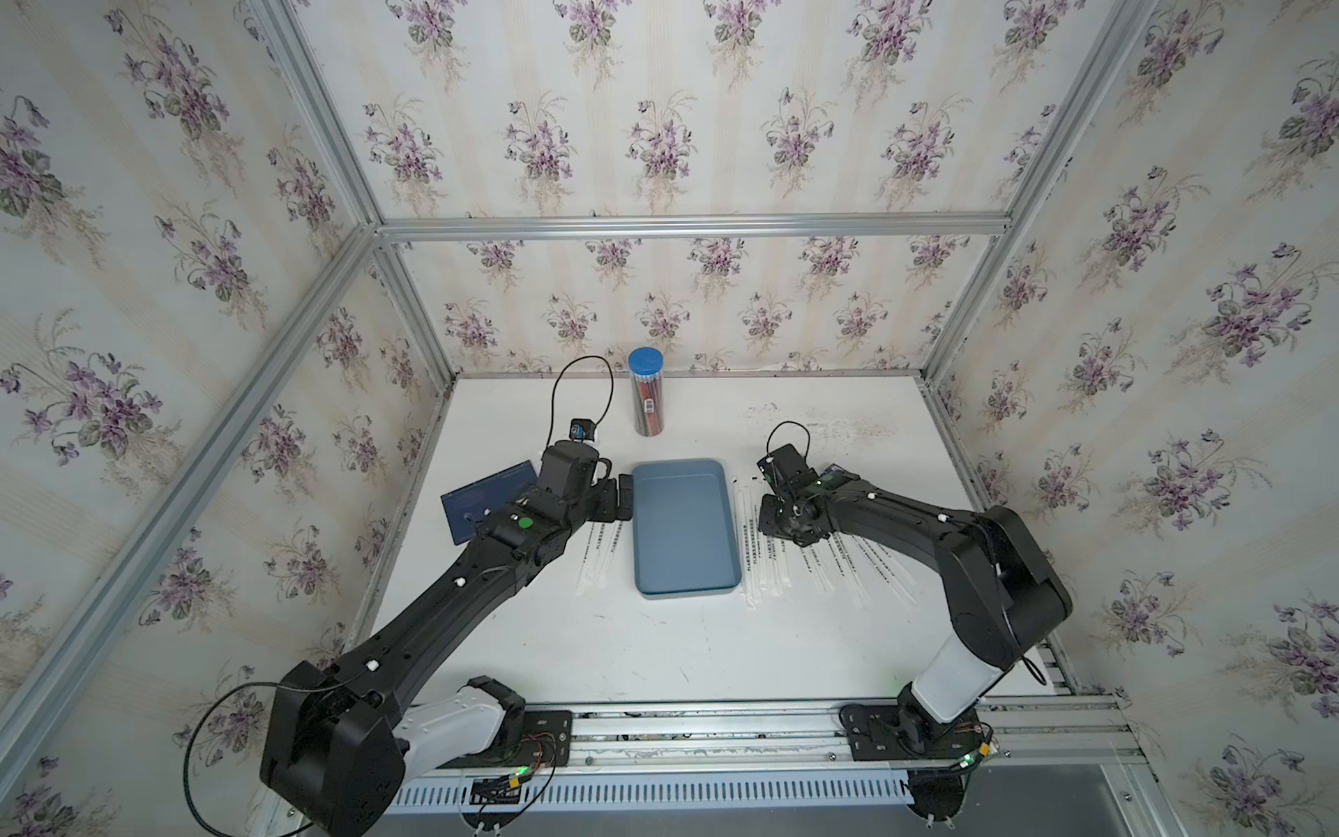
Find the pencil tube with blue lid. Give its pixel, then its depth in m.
(646, 364), 0.978 m
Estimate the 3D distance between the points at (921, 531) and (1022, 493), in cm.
62.4
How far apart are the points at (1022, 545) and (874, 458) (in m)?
0.610
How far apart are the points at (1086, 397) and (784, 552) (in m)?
0.571
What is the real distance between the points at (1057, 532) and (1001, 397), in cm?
29.0
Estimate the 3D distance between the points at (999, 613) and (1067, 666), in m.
0.597
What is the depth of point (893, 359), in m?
1.268
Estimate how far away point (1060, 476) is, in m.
0.910
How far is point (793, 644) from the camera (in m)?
0.846
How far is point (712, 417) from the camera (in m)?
1.154
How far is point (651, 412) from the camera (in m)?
1.055
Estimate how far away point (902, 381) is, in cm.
125.7
